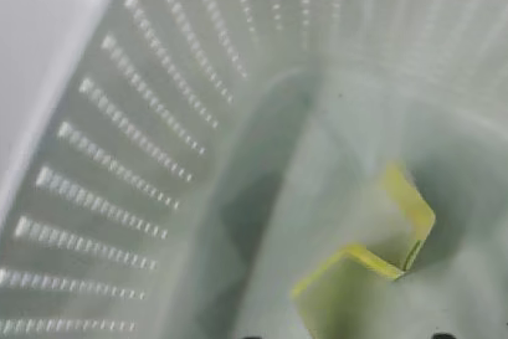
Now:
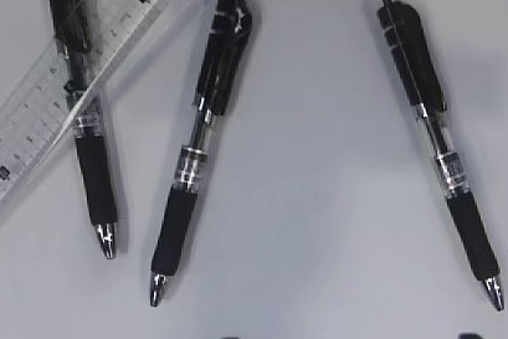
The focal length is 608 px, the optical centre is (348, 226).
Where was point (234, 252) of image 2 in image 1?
out of view
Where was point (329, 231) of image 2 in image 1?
out of view
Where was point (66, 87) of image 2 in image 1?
out of view
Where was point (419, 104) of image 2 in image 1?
out of view
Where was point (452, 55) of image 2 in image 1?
out of view
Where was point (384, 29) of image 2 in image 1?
out of view
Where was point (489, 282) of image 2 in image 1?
out of view
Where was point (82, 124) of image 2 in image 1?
out of view
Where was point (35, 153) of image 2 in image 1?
out of view
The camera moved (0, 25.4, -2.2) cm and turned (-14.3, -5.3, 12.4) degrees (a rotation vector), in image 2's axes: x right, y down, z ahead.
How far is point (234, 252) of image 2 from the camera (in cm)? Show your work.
Match in image 1: out of view, so can't triangulate
Estimated depth ≈ 27.6 cm
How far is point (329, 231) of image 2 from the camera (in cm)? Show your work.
Match in image 1: out of view, so can't triangulate
Estimated depth ≈ 27.3 cm
